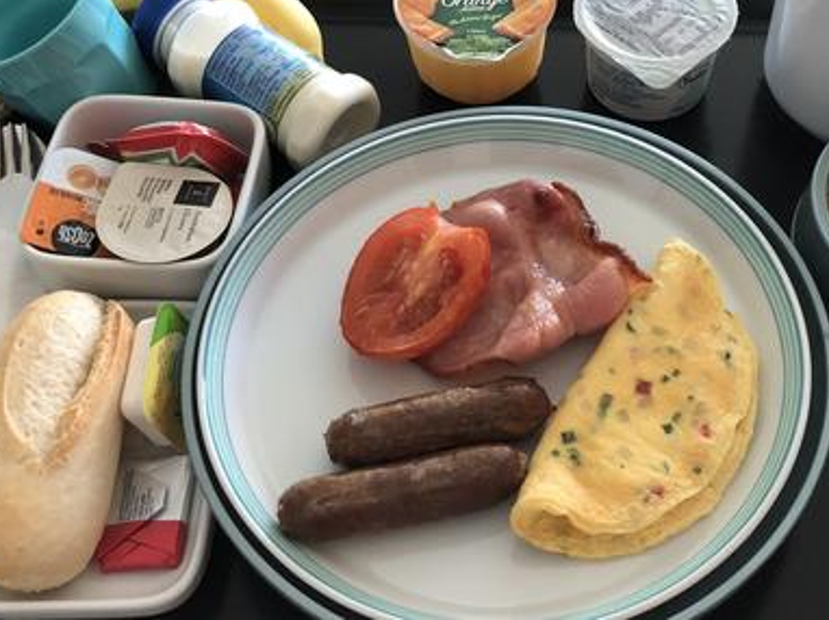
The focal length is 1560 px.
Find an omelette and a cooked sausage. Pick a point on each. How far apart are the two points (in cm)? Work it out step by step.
Omelette: at (645, 421), depth ≈ 62.6 cm
Cooked sausage: at (400, 493), depth ≈ 59.0 cm
Difference in the image plane ≈ 9.8 cm
Depth difference = 62.6 − 59.0 = 3.6 cm
Distance = √(difference in the image plane² + depth difference²) = √(9.8² + 3.6²) = 10.4 cm
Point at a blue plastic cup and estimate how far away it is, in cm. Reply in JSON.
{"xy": [42, 31], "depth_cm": 71.6}
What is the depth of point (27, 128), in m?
0.715
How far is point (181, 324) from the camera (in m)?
0.645
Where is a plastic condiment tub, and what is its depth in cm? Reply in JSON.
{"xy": [116, 124], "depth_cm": 70.0}
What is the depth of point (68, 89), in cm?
69.9
